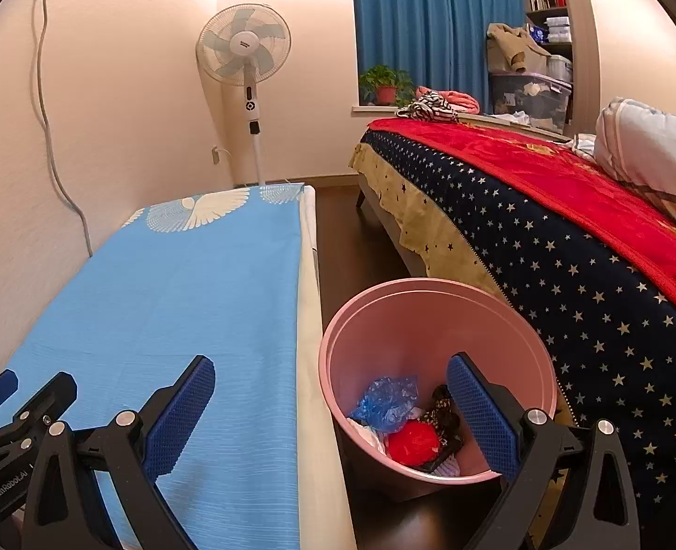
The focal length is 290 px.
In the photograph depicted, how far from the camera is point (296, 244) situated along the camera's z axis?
0.41 metres

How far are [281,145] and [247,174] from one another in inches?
10.35

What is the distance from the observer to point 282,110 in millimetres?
1410

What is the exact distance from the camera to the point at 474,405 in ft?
0.27

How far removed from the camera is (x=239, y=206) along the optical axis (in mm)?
574

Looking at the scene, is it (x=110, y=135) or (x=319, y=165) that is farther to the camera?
(x=319, y=165)

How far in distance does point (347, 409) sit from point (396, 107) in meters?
1.68

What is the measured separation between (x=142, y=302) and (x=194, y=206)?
0.34 metres

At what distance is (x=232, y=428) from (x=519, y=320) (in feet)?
1.06

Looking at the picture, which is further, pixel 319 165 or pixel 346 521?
pixel 319 165

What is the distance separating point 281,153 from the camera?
5.098 feet

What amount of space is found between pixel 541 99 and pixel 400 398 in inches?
93.67

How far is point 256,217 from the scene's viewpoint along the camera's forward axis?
0.51 meters

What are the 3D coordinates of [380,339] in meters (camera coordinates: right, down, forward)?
(0.055, 0.083, 0.365)

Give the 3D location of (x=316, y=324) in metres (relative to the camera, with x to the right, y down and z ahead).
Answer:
(-0.021, 0.049, 0.284)

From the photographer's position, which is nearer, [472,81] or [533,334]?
[533,334]

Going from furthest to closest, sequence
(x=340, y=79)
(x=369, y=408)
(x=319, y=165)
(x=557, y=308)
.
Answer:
1. (x=319, y=165)
2. (x=340, y=79)
3. (x=369, y=408)
4. (x=557, y=308)

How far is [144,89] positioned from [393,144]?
776mm

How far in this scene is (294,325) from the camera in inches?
10.38

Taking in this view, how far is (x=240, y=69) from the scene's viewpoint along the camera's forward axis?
105.4cm

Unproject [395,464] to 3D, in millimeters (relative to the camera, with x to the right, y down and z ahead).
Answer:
(42, 133, 168)

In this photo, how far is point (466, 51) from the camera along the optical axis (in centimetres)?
170.3

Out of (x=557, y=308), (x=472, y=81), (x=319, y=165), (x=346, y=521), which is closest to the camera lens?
(x=346, y=521)
